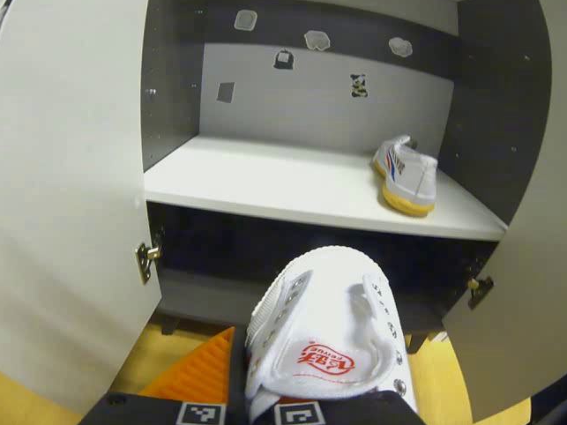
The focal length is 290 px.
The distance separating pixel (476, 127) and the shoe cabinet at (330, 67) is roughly 28.6cm.
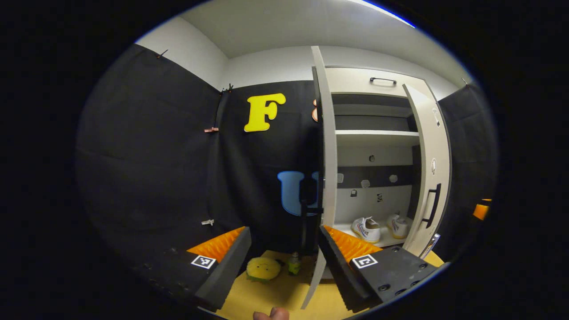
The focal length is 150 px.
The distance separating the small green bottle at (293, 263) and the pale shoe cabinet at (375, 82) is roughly 98.6cm.
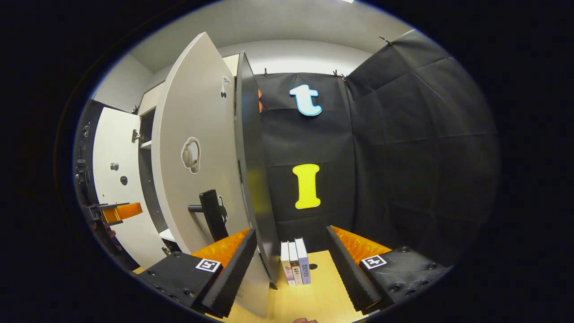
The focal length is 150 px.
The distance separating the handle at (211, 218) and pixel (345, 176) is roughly 98.5cm.
